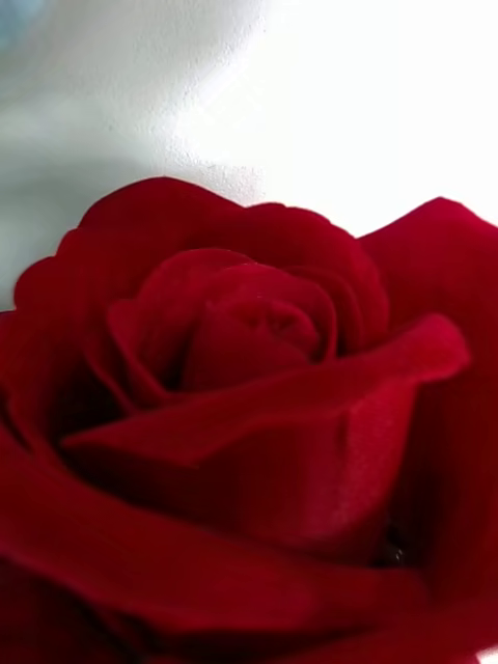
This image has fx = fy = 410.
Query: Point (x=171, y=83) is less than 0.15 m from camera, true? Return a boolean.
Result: true
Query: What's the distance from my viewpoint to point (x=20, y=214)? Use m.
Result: about 0.085 m
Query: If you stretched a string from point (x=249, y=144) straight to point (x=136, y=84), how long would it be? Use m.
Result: about 0.025 m
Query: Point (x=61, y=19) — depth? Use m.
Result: about 0.077 m
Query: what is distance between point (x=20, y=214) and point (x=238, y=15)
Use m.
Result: about 0.058 m
